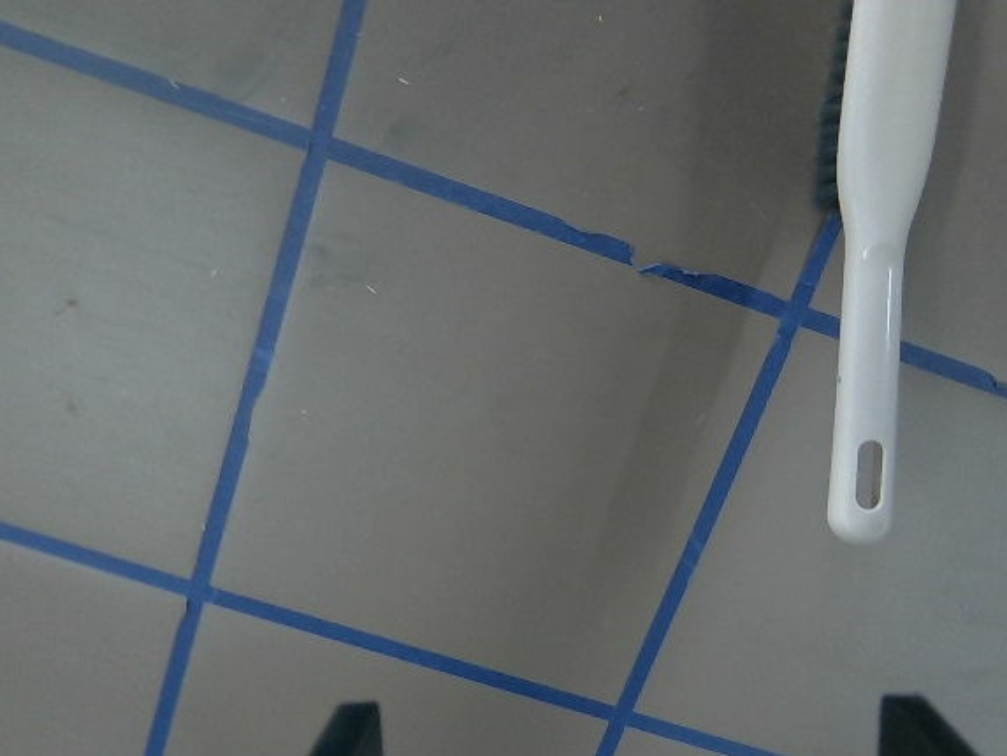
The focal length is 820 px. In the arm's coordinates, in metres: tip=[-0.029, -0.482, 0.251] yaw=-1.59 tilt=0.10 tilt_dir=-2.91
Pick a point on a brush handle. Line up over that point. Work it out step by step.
Brush handle: pixel (900, 36)
Spot straight below the gripper: (580, 436)
Error right in the image ~ 0.124 m
Error up in the image ~ 0.169 m
Image right, in the arm's axes = (cos(yaw), sin(yaw)) = (cos(-1.59), sin(-1.59)) = (-0.019, -1.000)
Image up, in the arm's axes = (-sin(yaw), cos(yaw)) = (1.000, -0.019)
Move = error right * image right + error up * image up = 0.124 * (-0.019, -1.000) + 0.169 * (1.000, -0.019) = (0.167, -0.127) m
Goal = tip + move = (-0.029, -0.482) + (0.167, -0.127) = (0.138, -0.609) m
Length of the move = sqrt(0.167**2 + (-0.127)**2) = 0.210 m
Lined up before moving (within 0.02 m)? 0.210 >= 0.02, so no
